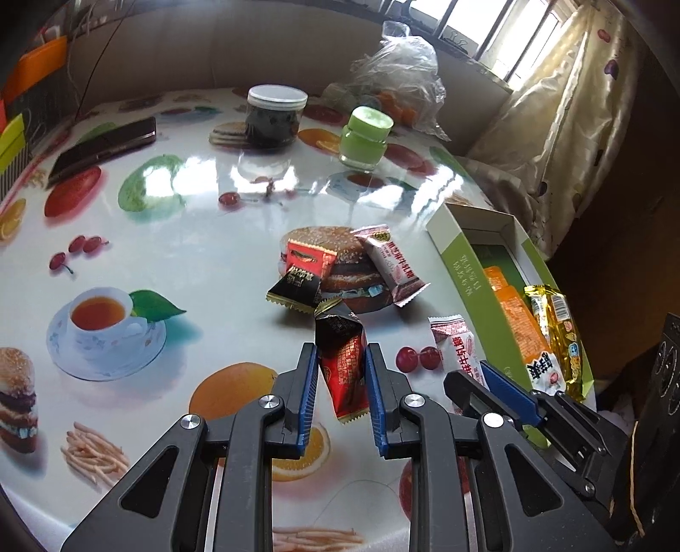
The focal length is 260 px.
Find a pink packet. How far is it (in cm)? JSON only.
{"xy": [393, 265], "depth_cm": 19.2}
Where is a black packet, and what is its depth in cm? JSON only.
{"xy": [296, 288], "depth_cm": 15.9}
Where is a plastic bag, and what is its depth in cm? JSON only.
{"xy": [398, 81], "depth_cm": 33.4}
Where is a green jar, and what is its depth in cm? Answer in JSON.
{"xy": [366, 138], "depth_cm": 25.3}
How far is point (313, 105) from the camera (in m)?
0.38
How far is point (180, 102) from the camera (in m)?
0.29
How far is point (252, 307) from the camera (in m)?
0.16
